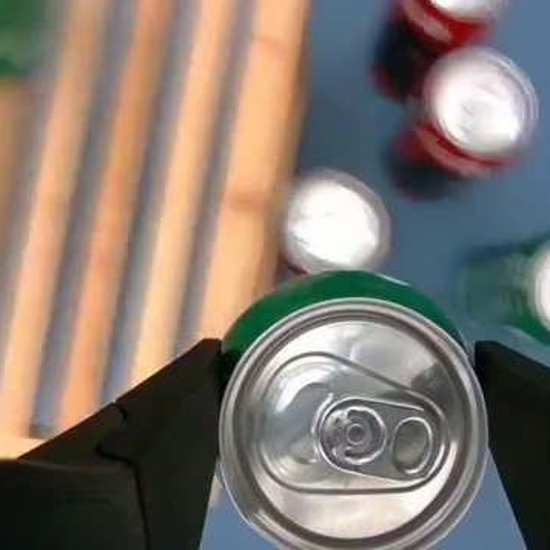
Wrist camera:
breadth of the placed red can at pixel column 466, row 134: 6.2 cm
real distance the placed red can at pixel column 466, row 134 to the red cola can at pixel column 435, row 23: 6.6 cm
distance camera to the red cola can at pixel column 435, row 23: 27.5 cm
